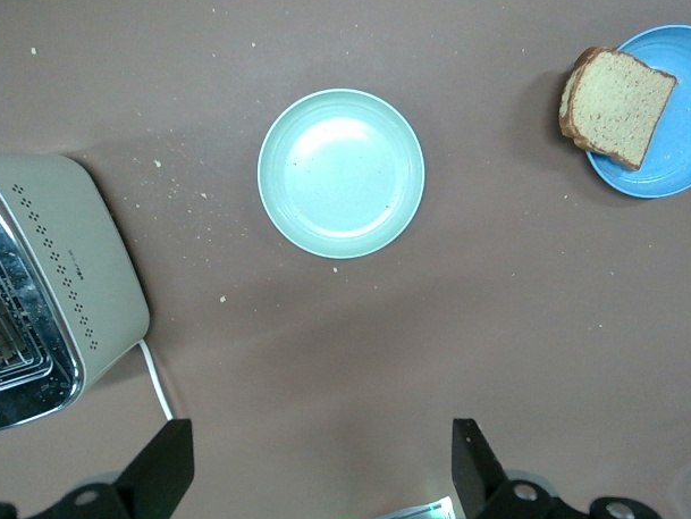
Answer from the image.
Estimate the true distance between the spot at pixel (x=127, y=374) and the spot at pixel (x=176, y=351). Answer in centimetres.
7.4 centimetres.
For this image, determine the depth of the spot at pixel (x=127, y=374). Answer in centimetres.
58.9 centimetres.
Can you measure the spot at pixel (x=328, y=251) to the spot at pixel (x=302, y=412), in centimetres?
23.6 centimetres.
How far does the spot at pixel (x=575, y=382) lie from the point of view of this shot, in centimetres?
61.8 centimetres.
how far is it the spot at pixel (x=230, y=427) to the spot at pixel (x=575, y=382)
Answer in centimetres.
49.4 centimetres.
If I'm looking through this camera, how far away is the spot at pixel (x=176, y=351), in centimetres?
58.7 centimetres.
